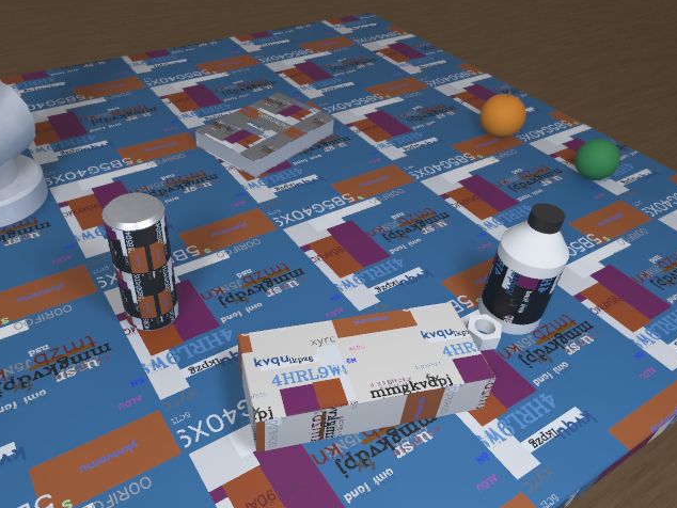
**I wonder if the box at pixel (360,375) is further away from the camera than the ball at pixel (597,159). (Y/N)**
N

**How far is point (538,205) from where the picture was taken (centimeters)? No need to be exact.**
around 55 centimetres

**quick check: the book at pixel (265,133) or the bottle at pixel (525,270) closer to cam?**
the bottle

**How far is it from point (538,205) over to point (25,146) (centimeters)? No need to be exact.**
around 58 centimetres

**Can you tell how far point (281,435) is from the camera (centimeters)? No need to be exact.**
around 47 centimetres

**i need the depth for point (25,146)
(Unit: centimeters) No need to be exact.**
around 68 centimetres

